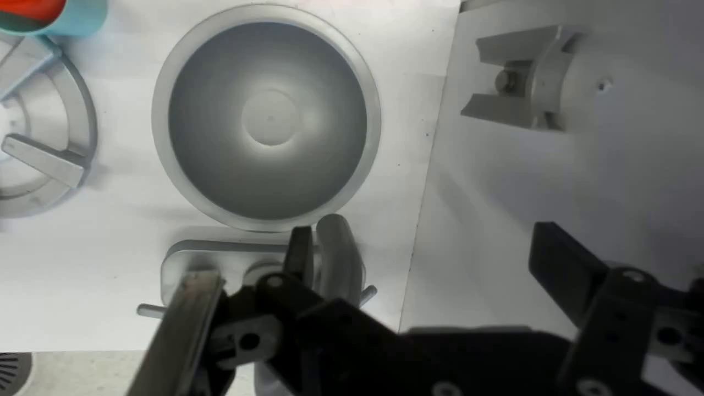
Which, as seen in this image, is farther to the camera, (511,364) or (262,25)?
(262,25)

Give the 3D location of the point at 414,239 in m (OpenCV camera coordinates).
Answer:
(0.052, 0.034, 0.350)

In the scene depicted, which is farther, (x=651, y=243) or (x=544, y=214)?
(x=544, y=214)

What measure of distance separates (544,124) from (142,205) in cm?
27.4

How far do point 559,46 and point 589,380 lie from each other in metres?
0.156

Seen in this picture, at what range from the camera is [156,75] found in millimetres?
277

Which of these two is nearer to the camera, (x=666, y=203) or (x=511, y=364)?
(x=511, y=364)

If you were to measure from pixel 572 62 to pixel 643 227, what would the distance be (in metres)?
0.081

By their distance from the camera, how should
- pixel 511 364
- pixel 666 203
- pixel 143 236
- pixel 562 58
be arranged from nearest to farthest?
pixel 511 364, pixel 666 203, pixel 562 58, pixel 143 236

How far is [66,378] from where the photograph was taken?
920 millimetres

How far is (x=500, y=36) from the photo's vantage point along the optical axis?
0.749 feet

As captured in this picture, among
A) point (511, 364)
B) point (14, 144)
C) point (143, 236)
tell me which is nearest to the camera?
point (511, 364)

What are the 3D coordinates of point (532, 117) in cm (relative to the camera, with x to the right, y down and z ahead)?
(8.3, -3.8, 19.0)

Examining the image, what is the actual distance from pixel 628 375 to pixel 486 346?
0.090ft

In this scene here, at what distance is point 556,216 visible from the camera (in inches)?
7.25

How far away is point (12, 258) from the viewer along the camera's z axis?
0.967 feet

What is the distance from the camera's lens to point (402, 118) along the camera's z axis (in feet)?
1.040

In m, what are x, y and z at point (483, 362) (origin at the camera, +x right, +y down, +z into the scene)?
(0.028, 0.035, 0.088)

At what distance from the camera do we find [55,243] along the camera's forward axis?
297 mm

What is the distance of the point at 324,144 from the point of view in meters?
0.312

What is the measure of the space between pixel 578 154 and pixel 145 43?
0.884ft

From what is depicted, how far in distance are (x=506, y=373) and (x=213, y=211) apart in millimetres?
261

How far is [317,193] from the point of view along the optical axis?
1.040 ft
